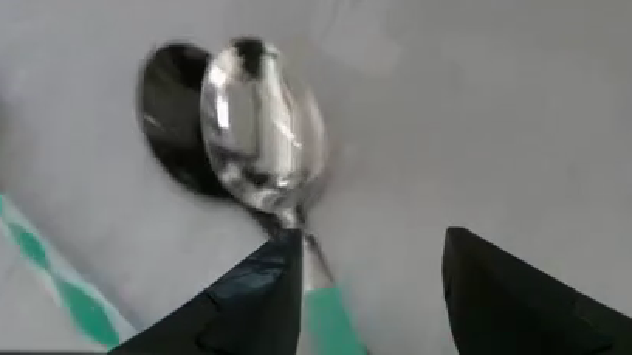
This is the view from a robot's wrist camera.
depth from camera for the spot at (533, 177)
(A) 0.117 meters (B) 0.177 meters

B

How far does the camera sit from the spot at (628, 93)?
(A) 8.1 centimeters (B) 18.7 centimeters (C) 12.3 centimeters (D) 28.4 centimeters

B

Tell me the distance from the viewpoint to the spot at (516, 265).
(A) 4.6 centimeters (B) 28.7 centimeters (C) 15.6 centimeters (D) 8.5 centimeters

D

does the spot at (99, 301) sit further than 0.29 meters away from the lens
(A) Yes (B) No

B

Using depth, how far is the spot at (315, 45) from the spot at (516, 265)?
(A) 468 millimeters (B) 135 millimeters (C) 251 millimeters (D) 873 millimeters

B

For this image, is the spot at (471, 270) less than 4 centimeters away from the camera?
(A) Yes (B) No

B

